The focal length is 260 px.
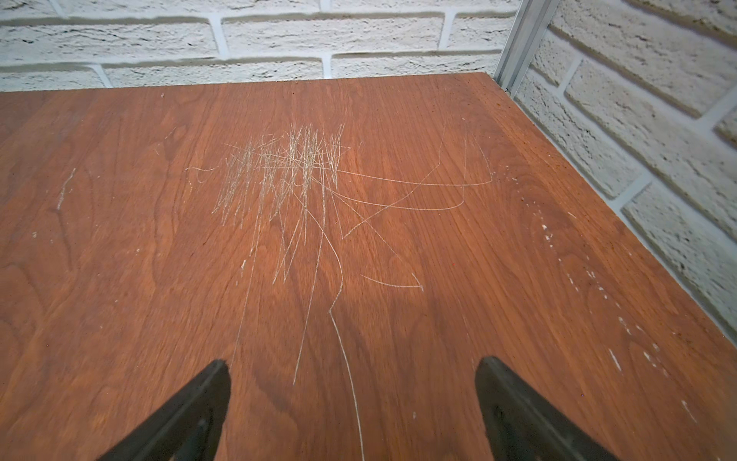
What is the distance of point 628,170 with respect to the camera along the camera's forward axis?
0.864ft

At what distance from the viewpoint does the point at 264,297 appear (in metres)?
0.179

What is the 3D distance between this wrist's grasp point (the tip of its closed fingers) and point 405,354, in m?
0.075

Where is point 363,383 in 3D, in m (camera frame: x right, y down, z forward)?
(0.004, 0.085, 0.150)

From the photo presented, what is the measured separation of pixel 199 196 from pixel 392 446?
0.759 feet

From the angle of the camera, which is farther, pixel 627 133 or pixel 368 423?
pixel 627 133

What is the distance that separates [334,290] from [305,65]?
328mm

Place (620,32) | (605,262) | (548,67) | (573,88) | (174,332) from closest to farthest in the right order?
(174,332), (605,262), (620,32), (573,88), (548,67)

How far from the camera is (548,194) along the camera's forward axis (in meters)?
0.244

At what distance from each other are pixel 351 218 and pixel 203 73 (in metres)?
0.319

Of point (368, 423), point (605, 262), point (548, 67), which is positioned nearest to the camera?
point (368, 423)

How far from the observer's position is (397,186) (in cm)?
24.6

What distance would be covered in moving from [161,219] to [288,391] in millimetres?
172

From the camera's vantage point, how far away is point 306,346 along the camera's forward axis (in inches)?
6.35

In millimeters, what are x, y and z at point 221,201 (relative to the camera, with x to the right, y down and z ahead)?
(-120, -21, 231)

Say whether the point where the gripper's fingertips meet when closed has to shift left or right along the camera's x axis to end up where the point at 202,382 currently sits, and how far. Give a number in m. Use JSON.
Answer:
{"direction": "left", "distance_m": 0.047}

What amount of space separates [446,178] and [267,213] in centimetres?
17.2

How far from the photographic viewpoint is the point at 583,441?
0.060 m

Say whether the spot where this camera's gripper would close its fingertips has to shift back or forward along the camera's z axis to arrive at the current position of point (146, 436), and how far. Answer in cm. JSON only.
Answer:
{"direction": "back", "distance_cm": 4.0}

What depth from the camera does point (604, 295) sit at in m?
0.185

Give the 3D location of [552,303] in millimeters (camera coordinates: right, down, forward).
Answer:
(138, 50, 180)

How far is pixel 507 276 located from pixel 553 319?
0.036 m

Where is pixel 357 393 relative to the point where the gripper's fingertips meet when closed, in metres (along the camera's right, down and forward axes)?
(0.000, 0.038, 0.051)

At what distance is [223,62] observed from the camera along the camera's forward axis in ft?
1.175

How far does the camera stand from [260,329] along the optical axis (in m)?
0.167

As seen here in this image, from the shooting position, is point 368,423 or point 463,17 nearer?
point 368,423

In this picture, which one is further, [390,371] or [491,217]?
[491,217]
